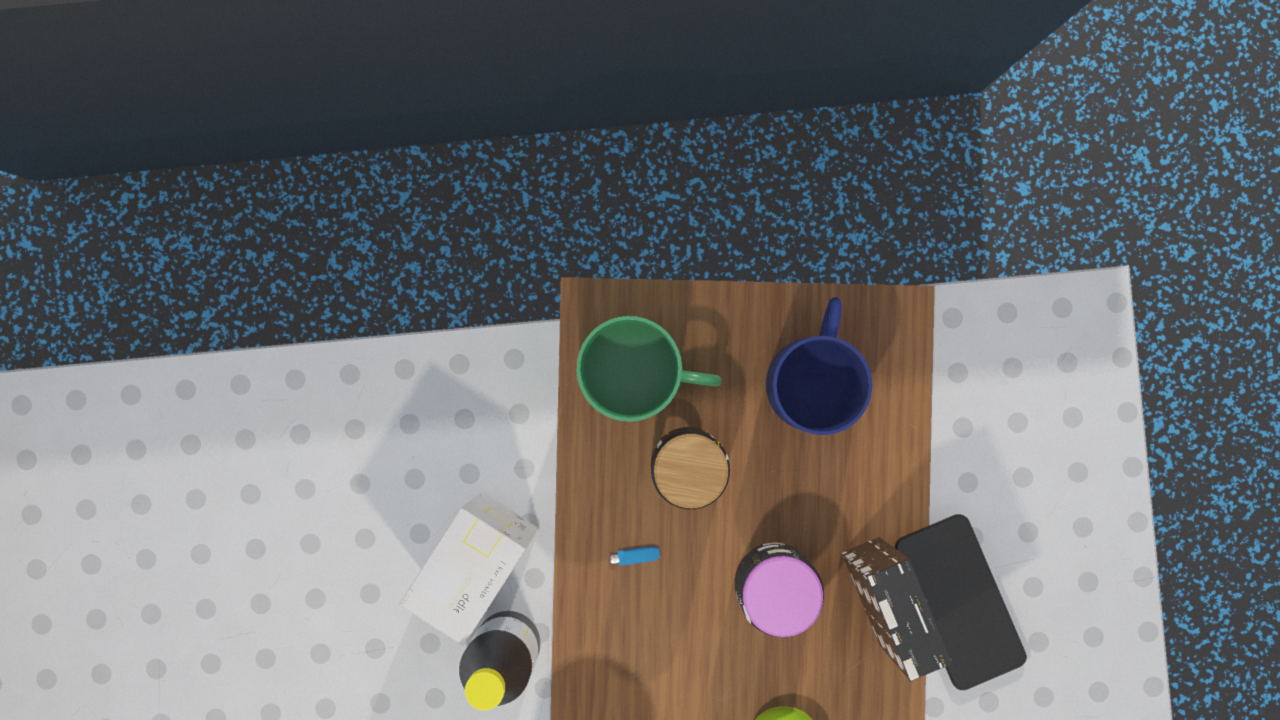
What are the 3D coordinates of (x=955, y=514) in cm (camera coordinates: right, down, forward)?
(28.8, 14.1, 154.2)

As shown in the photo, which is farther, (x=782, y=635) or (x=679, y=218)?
(x=679, y=218)

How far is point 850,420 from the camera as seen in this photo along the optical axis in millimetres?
1469

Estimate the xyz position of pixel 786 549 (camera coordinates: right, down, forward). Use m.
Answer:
(0.129, 0.167, 1.486)

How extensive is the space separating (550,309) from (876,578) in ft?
2.921

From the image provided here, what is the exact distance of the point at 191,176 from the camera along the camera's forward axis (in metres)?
2.169

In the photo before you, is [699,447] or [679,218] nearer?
[699,447]

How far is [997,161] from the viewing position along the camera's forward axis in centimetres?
216.7

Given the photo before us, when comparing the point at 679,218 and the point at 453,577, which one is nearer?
the point at 453,577

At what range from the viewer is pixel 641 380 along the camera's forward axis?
1542 mm

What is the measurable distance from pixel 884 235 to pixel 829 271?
84mm

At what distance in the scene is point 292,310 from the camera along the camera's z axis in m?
2.168

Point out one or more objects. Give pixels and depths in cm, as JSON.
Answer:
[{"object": "box", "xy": [469, 567], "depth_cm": 136.8}, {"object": "plug", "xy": [635, 555], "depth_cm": 153.8}]

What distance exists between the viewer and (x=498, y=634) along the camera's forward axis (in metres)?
1.411

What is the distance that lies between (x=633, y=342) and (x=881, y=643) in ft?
1.150

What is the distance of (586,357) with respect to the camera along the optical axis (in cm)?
154.3

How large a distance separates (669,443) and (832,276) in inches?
30.98

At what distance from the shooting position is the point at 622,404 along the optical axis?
5.060 feet
